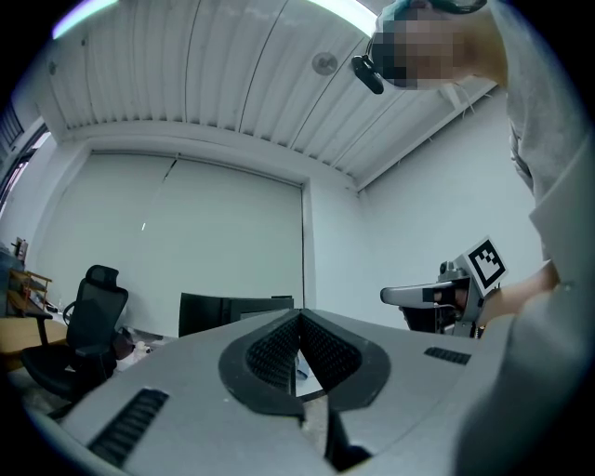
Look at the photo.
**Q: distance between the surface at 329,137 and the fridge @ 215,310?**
Roughly 2.13 m

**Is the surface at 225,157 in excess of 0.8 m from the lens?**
Yes

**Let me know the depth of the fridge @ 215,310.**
Roughly 0.38 m

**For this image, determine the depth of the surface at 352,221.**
Roughly 1.95 m

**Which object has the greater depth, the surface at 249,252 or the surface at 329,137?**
The surface at 329,137

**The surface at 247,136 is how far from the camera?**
Roughly 1.56 m

